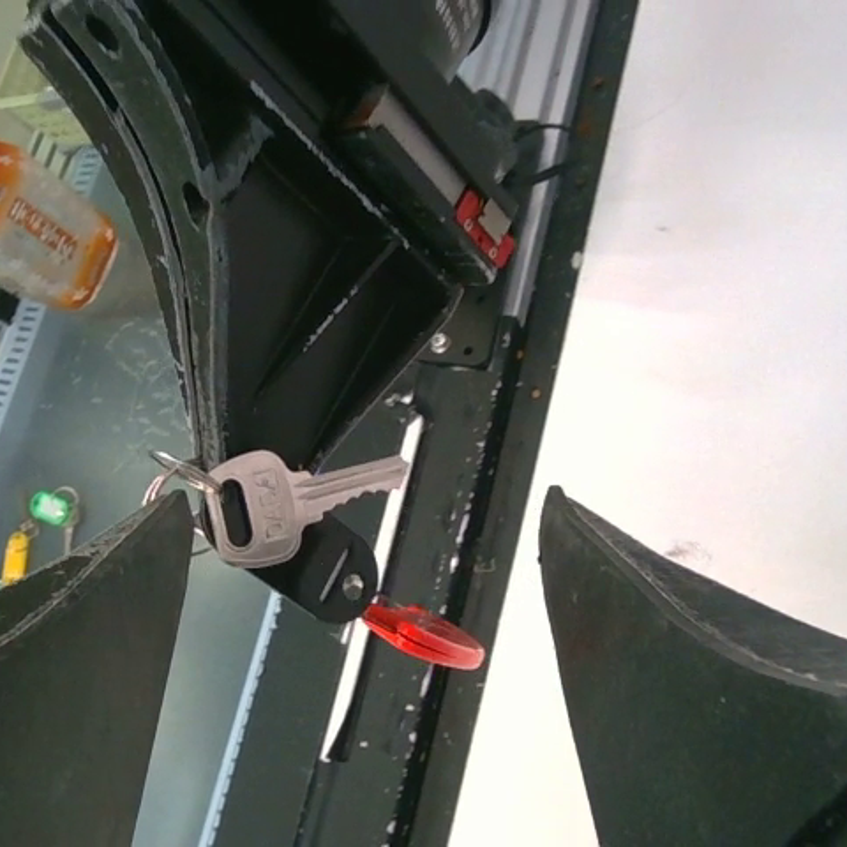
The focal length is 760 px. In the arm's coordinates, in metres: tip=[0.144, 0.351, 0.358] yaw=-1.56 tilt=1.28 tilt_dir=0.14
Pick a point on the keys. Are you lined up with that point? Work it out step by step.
Keys: pixel (274, 500)
Going straight down, the gripper lands at: (592, 640)
Error right in the picture ≈ -0.028 m
Error up in the picture ≈ 0.007 m
Picture right, in the arm's axes = (cos(yaw), sin(yaw)) = (cos(-1.56), sin(-1.56)) = (0.011, -1.000)
Picture up, in the arm's axes = (-sin(yaw), cos(yaw)) = (1.000, 0.011)
Move = error right × picture right + error up × picture up = -0.028 × (0.011, -1.000) + 0.007 × (1.000, 0.011) = (0.007, 0.028) m
New position = tip + move = (0.144, 0.351) + (0.007, 0.028) = (0.151, 0.379) m
Length of the move = √(0.007² + 0.028²) = 0.029 m
Lined up (within 0.02 m)? 0.029 ≥ 0.02, so no
